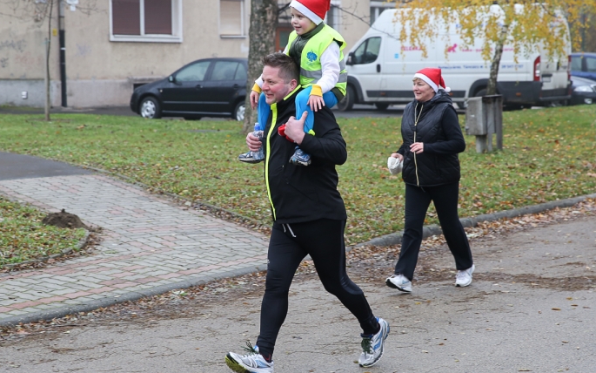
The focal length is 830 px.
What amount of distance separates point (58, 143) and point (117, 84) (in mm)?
12849

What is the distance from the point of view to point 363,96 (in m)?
25.1

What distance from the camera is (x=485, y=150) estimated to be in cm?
1448

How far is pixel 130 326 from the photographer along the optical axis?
5978 mm

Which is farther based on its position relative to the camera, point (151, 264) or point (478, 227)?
point (478, 227)

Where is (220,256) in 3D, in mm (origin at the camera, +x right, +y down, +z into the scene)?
(-751, 679, 8043)

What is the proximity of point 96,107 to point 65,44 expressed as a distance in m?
2.14

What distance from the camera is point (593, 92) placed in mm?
25761

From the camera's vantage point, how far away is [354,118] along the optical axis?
2074cm

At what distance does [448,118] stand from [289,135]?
2.67 m

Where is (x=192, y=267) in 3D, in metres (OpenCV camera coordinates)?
(-0.97, 0.74, 7.61)

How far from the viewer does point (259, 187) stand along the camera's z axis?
10905 millimetres

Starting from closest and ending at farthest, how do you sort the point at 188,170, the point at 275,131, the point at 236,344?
the point at 275,131, the point at 236,344, the point at 188,170

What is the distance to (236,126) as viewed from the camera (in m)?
18.2

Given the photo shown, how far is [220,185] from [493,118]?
558cm

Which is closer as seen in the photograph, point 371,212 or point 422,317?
point 422,317

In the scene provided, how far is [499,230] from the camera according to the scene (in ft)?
31.4

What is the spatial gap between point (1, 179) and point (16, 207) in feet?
6.24

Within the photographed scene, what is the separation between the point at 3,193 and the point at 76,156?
115 inches

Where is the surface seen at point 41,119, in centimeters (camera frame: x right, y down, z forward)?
(-596, -154, 1925)

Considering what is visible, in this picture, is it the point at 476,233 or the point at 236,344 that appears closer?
the point at 236,344

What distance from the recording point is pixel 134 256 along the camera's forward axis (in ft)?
25.8

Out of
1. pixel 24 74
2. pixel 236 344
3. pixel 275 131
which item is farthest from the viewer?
pixel 24 74
